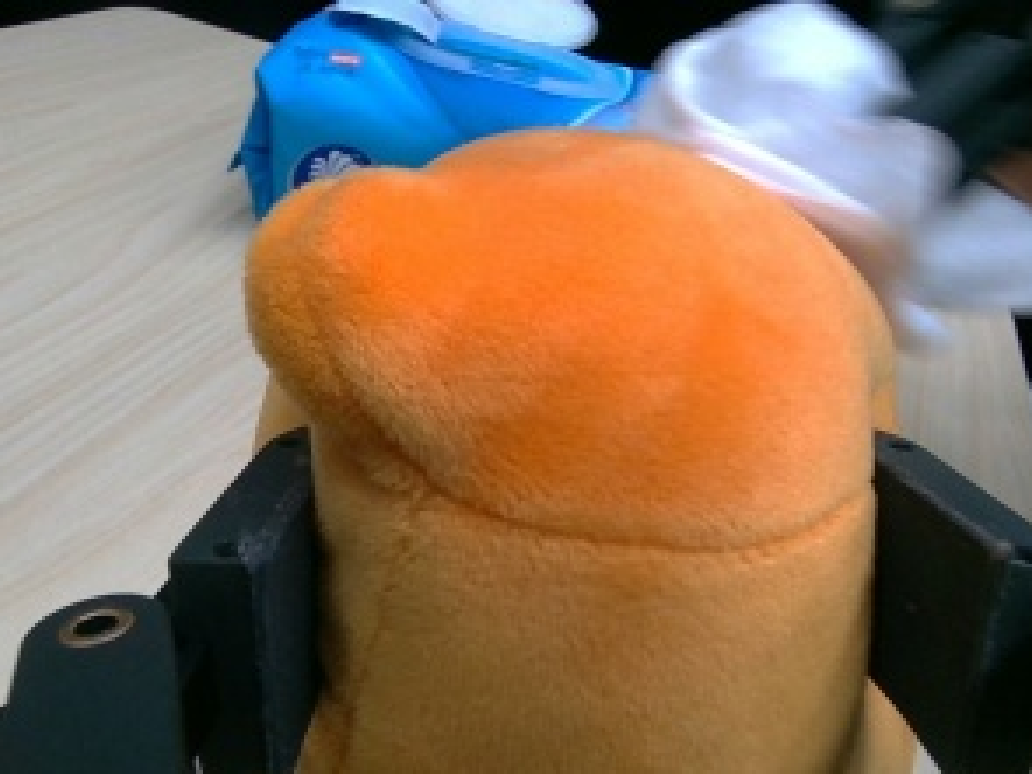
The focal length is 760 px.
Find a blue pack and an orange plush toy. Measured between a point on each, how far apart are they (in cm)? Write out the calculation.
Blue pack: pixel (379, 89), depth ≈ 28.9 cm
Orange plush toy: pixel (575, 344), depth ≈ 6.8 cm
Offset in the image plane ≈ 13.3 cm
Depth offset = 28.9 - 6.8 = 22.1 cm
Distance = sqrt(offset in the image plane^2 + depth offset^2) = sqrt(13.3^2 + 22.1^2) = 25.8 cm
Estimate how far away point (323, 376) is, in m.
0.069
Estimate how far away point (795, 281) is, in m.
0.076
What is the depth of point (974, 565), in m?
0.070
